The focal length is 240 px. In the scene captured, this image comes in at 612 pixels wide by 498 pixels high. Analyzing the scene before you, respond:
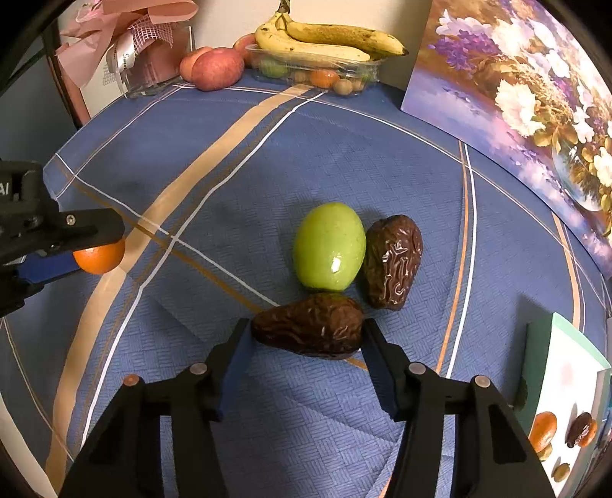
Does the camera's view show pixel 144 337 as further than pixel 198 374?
Yes

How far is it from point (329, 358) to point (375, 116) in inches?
10.20

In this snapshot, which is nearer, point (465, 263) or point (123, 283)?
point (123, 283)

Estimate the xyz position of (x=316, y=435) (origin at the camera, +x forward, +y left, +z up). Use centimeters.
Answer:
(10.1, -0.6, -9.2)

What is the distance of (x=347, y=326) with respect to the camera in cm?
10.3

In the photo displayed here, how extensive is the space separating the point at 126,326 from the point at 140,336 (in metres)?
0.01

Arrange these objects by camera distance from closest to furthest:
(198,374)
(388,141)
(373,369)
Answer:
(198,374)
(373,369)
(388,141)

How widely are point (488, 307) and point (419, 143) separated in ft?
0.59

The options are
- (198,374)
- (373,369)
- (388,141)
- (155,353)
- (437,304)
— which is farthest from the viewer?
(388,141)

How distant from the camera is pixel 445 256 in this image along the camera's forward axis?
0.495 ft

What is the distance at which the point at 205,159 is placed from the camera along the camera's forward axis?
0.593 ft

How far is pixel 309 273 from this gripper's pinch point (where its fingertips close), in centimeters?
3.3

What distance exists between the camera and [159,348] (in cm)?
11.4

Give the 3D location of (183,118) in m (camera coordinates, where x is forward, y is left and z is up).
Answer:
(0.217, 0.147, 0.176)

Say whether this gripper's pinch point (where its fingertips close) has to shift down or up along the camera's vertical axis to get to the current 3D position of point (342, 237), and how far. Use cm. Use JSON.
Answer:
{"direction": "up", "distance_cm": 4.9}

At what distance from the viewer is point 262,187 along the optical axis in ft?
0.55

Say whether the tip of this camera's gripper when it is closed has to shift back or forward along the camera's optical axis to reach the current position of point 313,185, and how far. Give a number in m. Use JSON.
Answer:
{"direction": "forward", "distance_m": 0.041}

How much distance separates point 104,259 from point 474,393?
174 mm

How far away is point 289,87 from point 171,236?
10.06 inches

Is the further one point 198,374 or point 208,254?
point 208,254

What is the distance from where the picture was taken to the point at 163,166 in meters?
0.18

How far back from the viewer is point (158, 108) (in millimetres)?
237

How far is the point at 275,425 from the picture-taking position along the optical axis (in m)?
0.10

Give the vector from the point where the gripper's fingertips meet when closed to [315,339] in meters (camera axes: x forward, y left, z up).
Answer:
(-0.026, -0.004, 0.002)

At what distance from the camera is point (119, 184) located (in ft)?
0.55

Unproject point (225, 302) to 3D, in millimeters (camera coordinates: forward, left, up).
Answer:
(130, 46, -22)

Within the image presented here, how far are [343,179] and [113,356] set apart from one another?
21.1 centimetres
